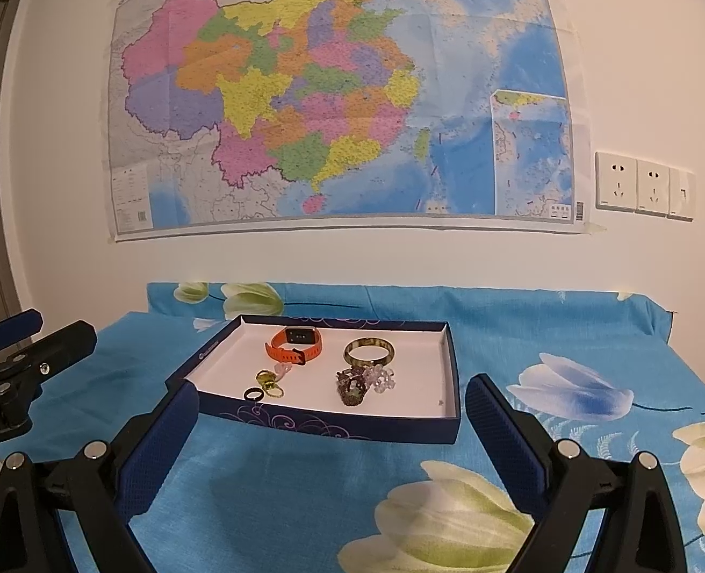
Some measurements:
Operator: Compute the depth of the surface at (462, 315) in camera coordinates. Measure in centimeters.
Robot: 47.7 centimeters
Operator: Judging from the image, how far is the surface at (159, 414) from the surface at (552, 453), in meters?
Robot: 0.105 meters
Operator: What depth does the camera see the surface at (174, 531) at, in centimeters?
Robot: 16.6 centimeters
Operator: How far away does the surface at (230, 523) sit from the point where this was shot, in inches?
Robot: 7.2 inches
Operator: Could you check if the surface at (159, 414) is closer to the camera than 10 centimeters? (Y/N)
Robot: Y
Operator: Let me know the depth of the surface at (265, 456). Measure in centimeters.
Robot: 25.2 centimeters
